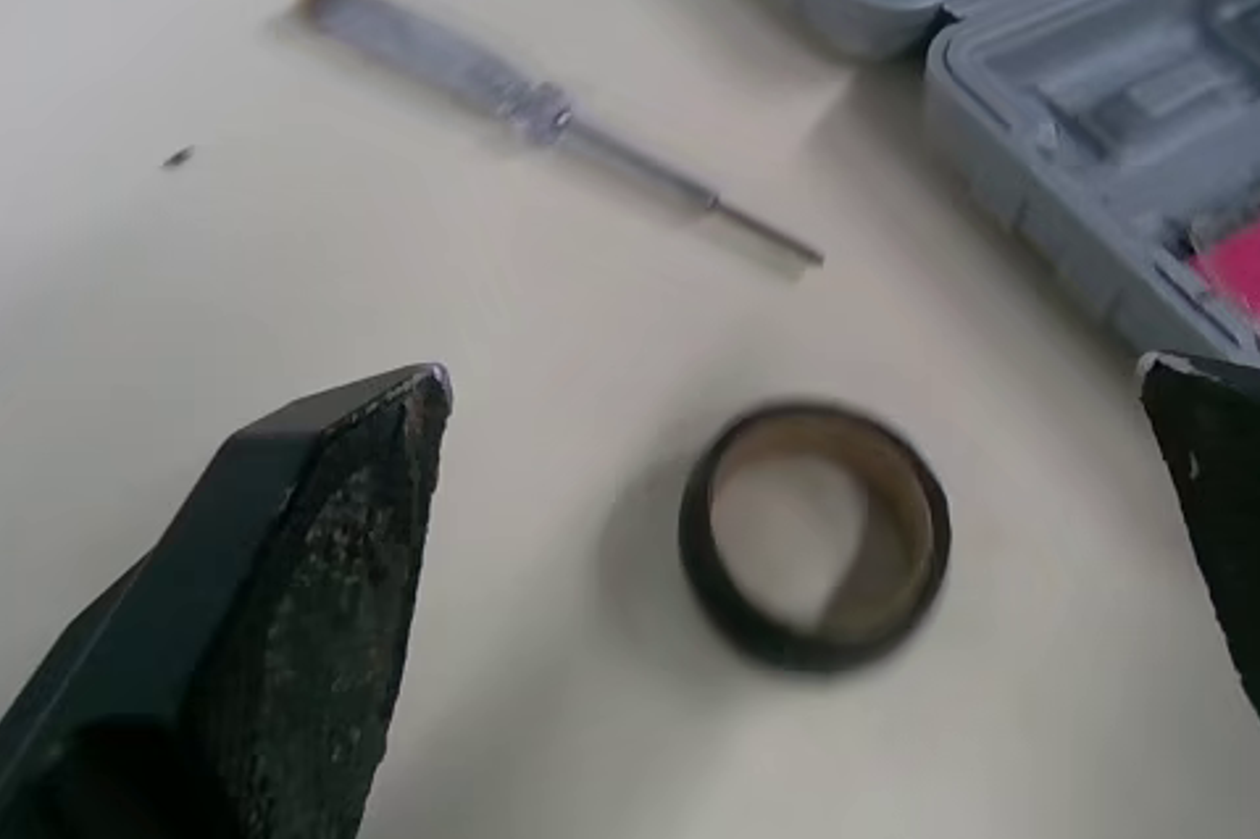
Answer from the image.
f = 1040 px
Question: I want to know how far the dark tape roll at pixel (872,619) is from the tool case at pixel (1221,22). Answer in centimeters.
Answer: 16.3 centimeters

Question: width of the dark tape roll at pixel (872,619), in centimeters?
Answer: 3.8 centimeters

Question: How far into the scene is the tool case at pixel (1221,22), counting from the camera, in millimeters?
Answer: 227 millimeters

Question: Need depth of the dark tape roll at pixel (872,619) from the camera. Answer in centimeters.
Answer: 14.2 centimeters

